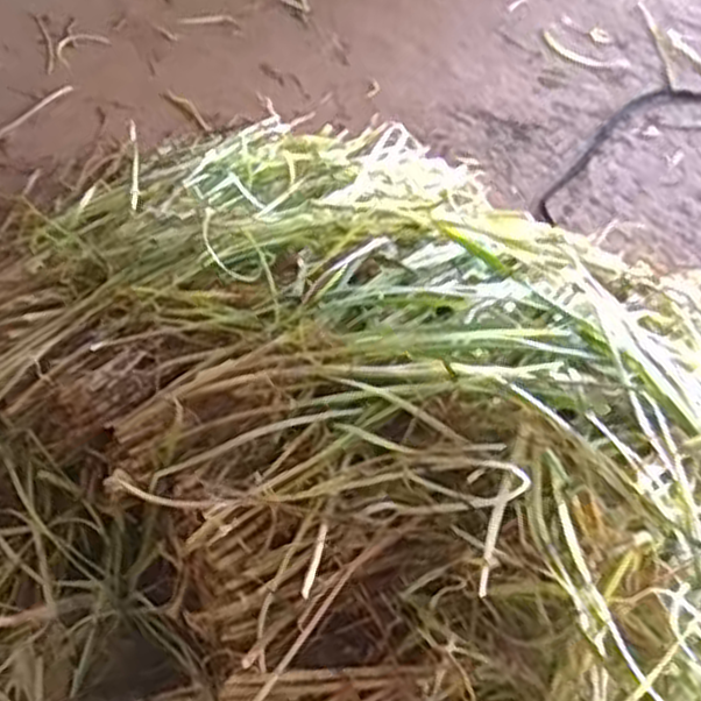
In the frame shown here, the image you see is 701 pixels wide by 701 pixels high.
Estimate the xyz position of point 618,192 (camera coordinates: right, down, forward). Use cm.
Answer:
(36.2, -22.0, 139.8)

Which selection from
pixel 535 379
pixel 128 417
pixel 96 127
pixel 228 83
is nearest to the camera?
pixel 535 379

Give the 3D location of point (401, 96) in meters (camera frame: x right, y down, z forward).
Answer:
(0.063, -0.386, 1.431)

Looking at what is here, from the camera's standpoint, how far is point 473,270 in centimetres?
82.1

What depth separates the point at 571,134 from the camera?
1.445 meters

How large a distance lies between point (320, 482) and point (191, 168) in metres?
0.636

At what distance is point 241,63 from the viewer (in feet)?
4.548

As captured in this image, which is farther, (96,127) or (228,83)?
(228,83)

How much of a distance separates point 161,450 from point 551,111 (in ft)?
3.308

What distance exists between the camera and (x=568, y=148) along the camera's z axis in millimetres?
1422

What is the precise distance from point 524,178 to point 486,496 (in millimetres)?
827

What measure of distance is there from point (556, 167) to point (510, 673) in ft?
3.116

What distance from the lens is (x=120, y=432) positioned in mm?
754

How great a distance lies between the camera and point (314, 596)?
0.587 meters

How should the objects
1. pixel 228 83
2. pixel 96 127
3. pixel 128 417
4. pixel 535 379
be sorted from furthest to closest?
1. pixel 228 83
2. pixel 96 127
3. pixel 128 417
4. pixel 535 379

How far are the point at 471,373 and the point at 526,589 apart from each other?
15.8 cm

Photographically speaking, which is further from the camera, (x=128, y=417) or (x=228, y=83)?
(x=228, y=83)

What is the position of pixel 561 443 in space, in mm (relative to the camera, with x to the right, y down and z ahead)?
(133, 64, 636)

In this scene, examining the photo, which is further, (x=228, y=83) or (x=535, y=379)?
(x=228, y=83)

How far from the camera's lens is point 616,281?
838 mm

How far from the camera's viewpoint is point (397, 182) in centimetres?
114.0

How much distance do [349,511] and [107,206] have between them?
60.6 cm

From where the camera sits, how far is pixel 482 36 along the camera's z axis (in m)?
1.579
